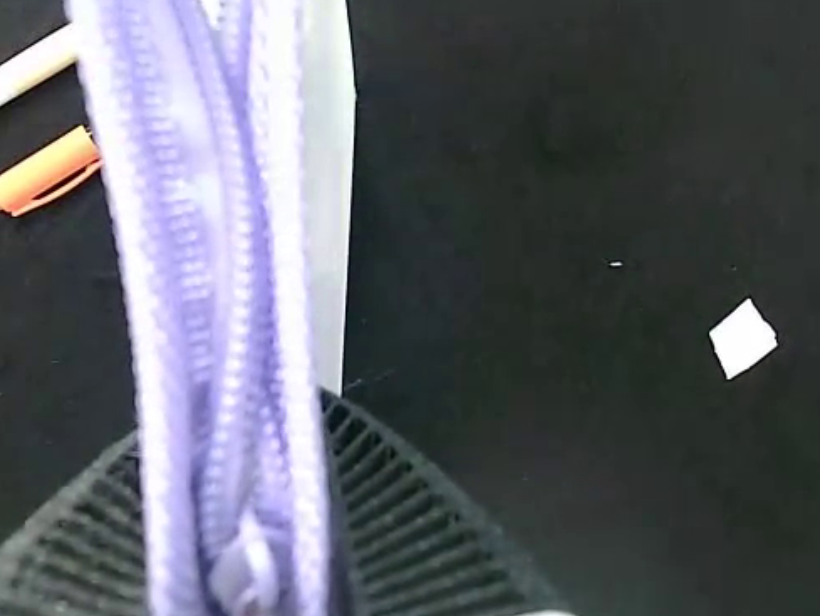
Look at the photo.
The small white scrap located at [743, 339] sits 11.2 inches from the camera.
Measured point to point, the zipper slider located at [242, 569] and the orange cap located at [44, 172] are 7.8 inches apart.
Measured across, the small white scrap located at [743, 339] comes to 0.9 inches.
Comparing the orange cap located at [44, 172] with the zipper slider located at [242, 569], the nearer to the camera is the zipper slider.
